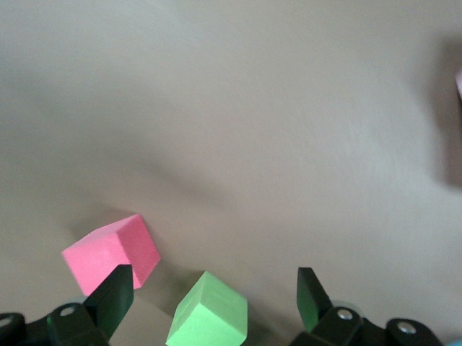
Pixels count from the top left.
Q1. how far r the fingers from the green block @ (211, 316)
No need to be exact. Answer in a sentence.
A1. Measured from the fingertips, the green block @ (211, 316) is 122 millimeters away.

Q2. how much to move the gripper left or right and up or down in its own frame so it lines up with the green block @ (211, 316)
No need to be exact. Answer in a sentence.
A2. The sideways and vertical offset from the gripper's axis to the green block @ (211, 316) is 11 millimeters left and 79 millimeters down.

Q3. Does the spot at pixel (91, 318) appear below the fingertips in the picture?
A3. Yes.

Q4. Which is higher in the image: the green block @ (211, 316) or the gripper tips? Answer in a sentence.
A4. The gripper tips are higher in the image.

